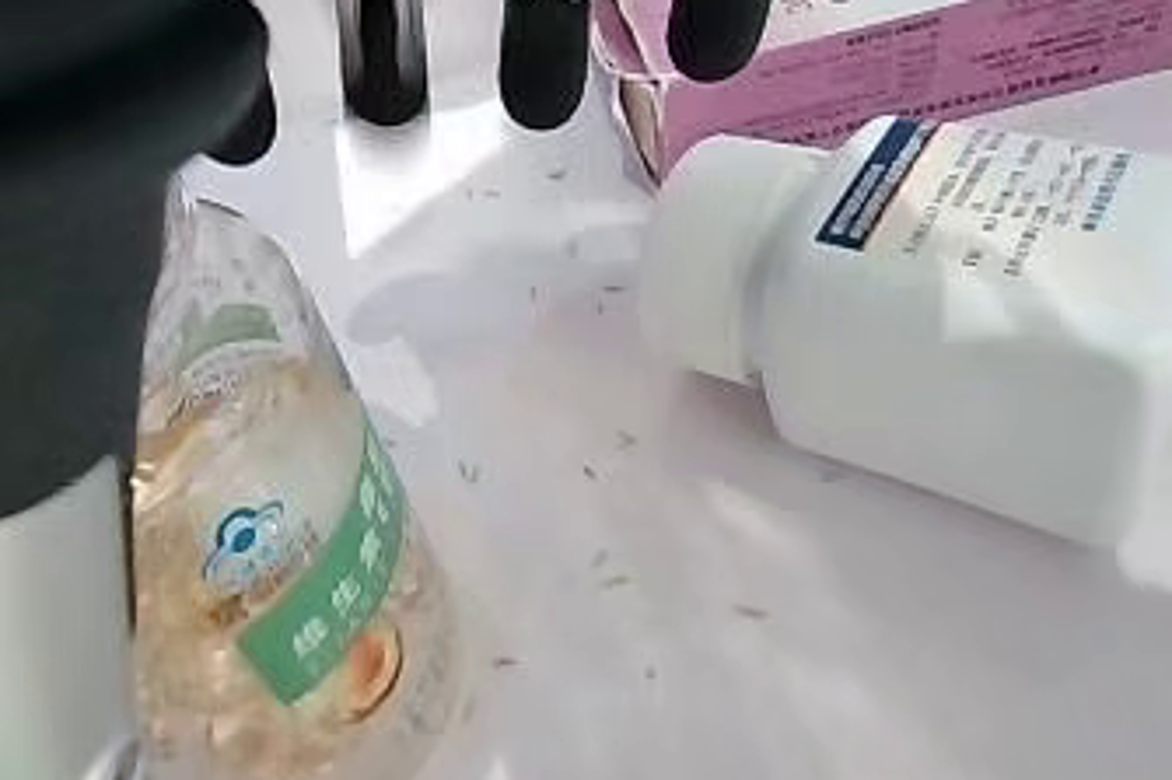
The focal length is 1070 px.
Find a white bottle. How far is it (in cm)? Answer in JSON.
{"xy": [963, 309], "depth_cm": 12.8}
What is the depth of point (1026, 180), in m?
0.137
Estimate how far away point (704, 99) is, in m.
0.202
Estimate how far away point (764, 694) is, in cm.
13.5
